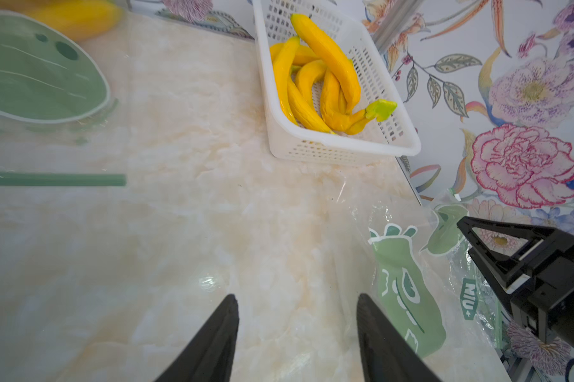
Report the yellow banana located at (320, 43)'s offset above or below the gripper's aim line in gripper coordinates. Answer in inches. Up: 5.0 inches.
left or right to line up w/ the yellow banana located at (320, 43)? Right.
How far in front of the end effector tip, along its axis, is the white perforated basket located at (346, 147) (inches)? ~7.9 inches.
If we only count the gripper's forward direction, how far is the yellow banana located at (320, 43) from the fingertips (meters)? ~0.387 meters.
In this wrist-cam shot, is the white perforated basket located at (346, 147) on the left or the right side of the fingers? Right.
